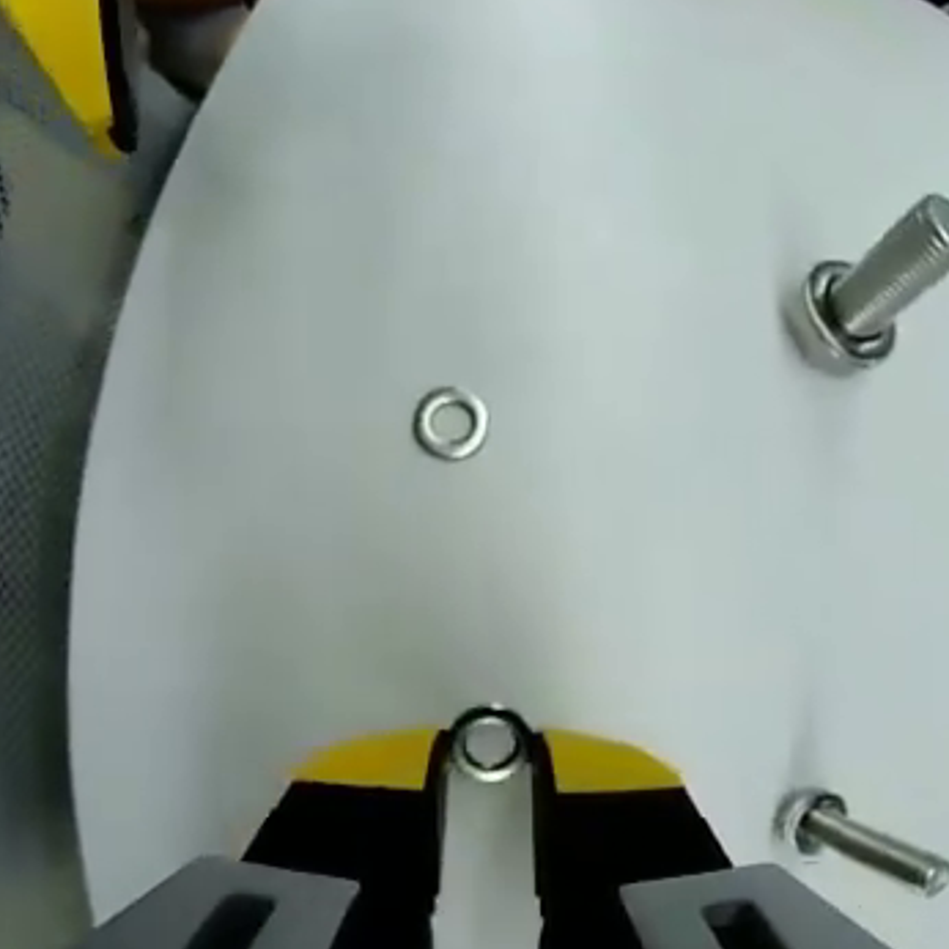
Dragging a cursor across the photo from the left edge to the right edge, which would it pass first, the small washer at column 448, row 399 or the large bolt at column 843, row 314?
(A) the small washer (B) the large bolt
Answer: (A)
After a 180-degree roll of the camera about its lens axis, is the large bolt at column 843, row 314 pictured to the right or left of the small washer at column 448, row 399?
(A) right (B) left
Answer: (B)
